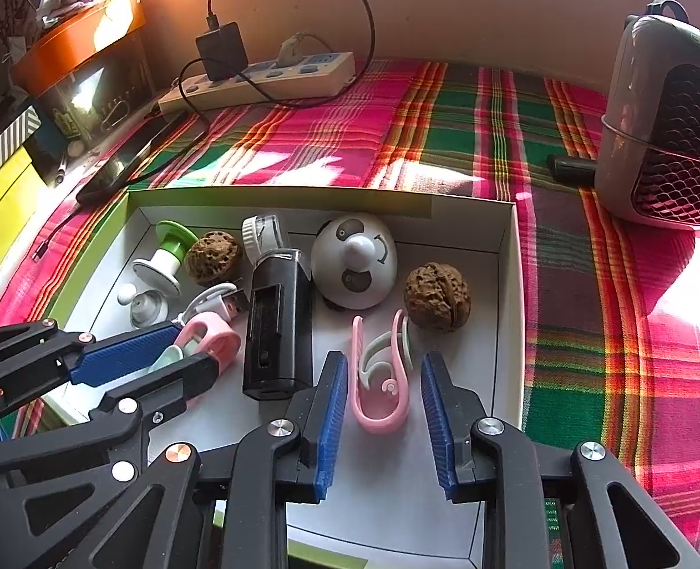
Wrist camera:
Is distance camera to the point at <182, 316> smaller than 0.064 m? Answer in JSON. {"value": false}
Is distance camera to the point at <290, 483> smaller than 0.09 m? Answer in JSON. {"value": true}
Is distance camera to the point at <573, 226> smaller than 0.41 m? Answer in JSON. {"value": true}
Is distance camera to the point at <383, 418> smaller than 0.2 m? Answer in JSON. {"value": true}
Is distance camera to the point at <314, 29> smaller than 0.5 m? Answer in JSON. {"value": true}
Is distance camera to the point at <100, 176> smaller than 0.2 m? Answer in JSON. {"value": false}
